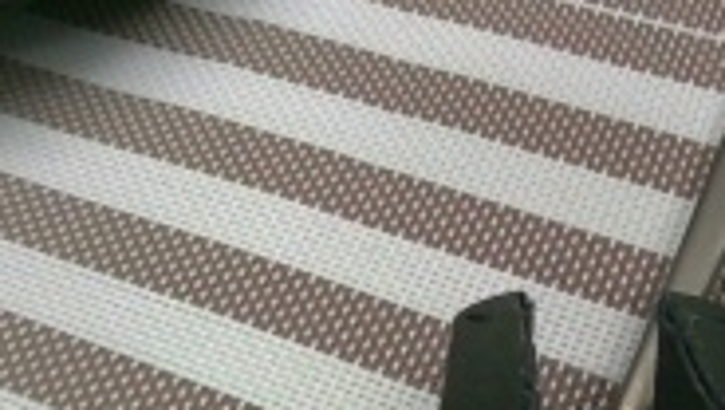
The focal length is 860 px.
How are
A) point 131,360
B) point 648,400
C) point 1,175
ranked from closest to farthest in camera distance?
point 648,400
point 131,360
point 1,175

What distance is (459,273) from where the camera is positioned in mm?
133

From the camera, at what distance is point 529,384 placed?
0.08 m

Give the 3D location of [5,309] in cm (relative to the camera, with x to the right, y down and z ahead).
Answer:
(-5.6, 1.7, 14.7)

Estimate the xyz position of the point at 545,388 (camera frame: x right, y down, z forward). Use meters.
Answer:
(0.026, 0.026, 0.119)

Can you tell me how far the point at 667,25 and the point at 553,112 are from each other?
1.12 inches

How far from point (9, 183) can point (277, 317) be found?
5.8 centimetres

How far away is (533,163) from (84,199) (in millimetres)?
76

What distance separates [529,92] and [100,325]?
8.0 centimetres

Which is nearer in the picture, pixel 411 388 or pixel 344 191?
pixel 411 388

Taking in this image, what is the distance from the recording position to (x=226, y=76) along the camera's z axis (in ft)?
0.54

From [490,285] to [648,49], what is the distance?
5.4cm

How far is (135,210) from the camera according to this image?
15.3cm

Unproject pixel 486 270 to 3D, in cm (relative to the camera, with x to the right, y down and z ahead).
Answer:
(1.9, 1.0, 13.2)

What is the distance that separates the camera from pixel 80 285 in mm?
147

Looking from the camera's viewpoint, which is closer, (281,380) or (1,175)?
(281,380)

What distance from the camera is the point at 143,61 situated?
0.17 meters

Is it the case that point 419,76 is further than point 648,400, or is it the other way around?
point 419,76

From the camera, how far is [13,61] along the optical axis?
0.18 metres

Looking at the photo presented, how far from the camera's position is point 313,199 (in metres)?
0.15

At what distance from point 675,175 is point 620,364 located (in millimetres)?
35

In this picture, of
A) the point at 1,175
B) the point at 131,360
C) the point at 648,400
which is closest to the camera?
the point at 648,400

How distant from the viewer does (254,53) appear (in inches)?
6.59
